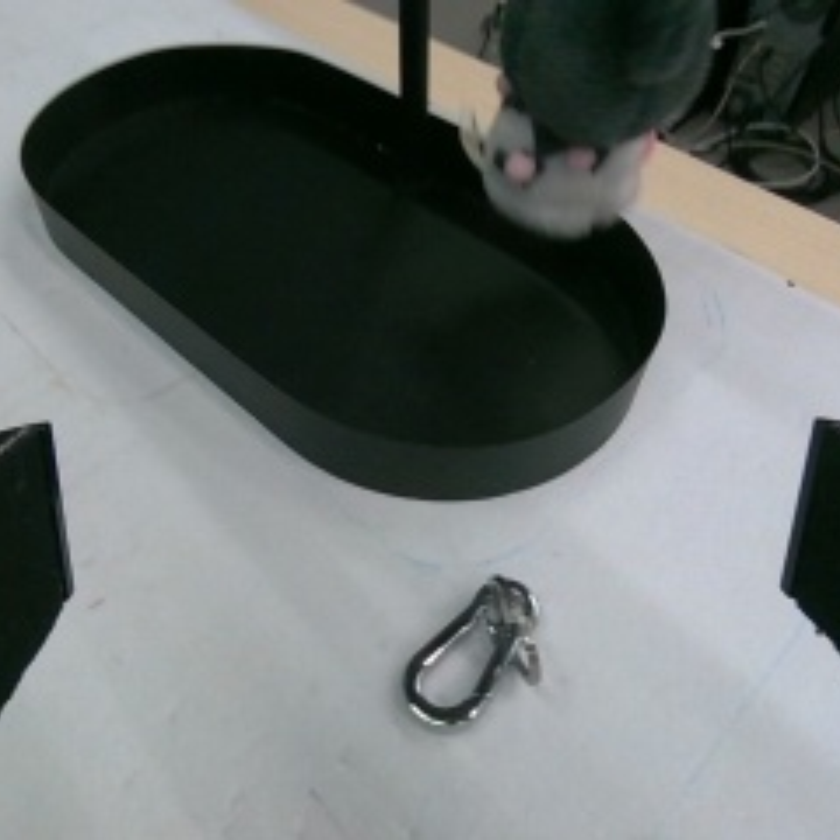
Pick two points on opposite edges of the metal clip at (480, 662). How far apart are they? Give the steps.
Physical size ≈ 4.4 cm
Edge pixels: (425, 718), (537, 607)
Size in pixels = √((537 - 425)² + (718 - 607)²) = 158 px
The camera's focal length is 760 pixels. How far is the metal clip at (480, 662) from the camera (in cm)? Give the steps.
Depth = focal length × physical size / size in pixels = 760 × 4.4 / 158 = 21.2 cm
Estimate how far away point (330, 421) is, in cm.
22.9
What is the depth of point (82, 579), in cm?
22.8
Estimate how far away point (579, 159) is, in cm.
22.4
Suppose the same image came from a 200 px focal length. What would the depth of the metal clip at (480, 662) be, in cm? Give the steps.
Depth = focal length × physical size / size in pixels = 200 × 4.4 / 158 = 5.6 cm
